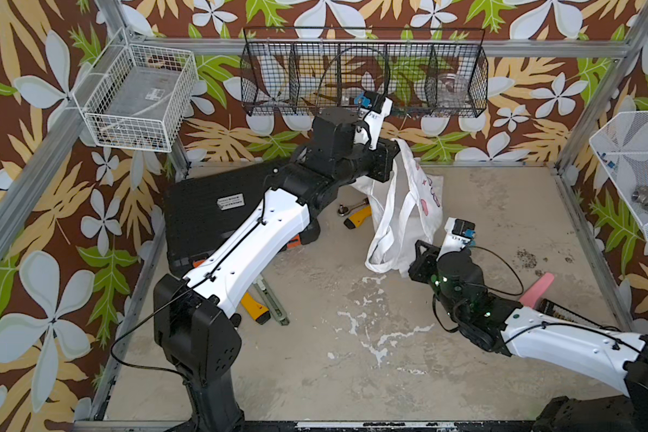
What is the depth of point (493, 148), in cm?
123.5
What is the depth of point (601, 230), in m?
1.101
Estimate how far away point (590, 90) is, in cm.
107.2
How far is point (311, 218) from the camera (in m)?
0.578
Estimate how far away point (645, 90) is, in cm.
91.7
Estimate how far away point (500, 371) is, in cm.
85.4
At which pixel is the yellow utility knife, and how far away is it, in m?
(357, 219), 1.073 m
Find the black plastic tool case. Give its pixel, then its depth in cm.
(215, 208), 103.8 cm
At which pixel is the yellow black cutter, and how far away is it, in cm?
(261, 315), 91.0 cm
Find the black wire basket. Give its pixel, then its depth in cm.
(415, 72), 99.3 cm
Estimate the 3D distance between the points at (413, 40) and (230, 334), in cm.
78.1
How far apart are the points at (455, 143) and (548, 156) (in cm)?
31.4
